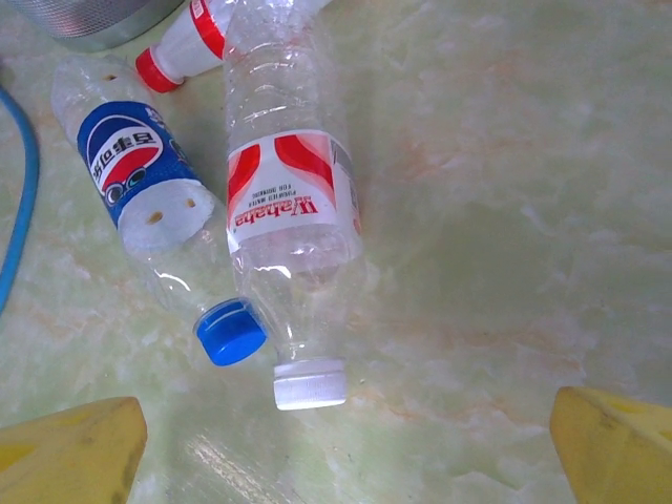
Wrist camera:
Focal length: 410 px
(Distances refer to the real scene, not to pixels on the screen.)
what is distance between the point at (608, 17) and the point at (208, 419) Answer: Around 31.2 cm.
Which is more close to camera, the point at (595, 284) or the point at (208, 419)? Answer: The point at (595, 284).
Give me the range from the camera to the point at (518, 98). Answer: Around 22.4 cm.
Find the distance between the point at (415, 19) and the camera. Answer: Around 26.1 cm.
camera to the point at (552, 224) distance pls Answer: Around 20.0 cm.
